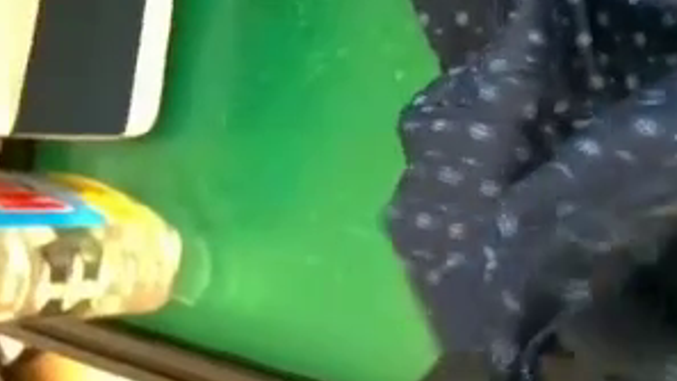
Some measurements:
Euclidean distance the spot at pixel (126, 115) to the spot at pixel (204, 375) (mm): 115
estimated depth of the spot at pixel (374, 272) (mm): 304
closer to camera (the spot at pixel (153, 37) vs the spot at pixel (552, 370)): spot at pixel (552, 370)
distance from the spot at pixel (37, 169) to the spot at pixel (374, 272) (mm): 194
